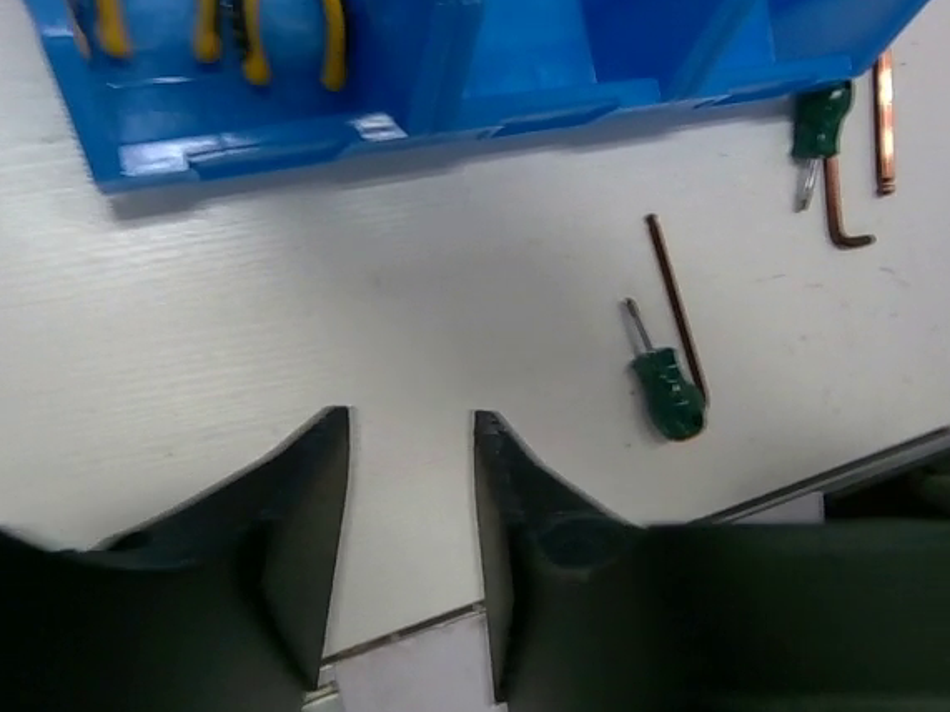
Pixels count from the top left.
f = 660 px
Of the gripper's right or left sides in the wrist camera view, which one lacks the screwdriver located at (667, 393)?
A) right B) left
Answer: B
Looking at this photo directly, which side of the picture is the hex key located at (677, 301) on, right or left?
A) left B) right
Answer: B
